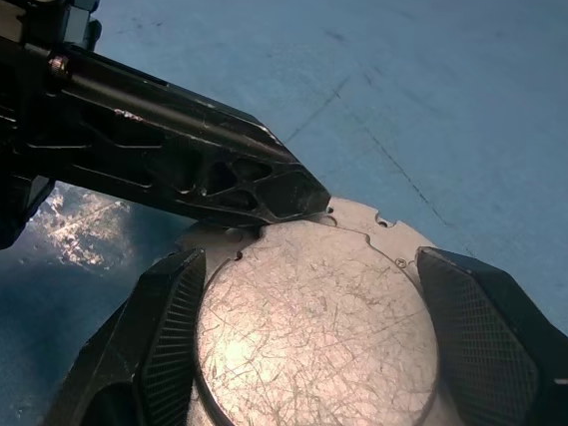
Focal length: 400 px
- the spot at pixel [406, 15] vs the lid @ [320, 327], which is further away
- The farther one is the spot at pixel [406, 15].
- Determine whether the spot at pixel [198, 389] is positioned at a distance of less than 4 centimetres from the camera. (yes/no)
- no
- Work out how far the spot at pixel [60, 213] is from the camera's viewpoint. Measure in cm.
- Maybe 14.8 centimetres.
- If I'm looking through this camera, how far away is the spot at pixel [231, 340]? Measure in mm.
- I'd estimate 85 millimetres.
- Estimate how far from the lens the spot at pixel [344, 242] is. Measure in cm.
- It's 10.3 centimetres away.
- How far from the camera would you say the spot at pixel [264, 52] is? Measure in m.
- I'd say 0.231 metres.
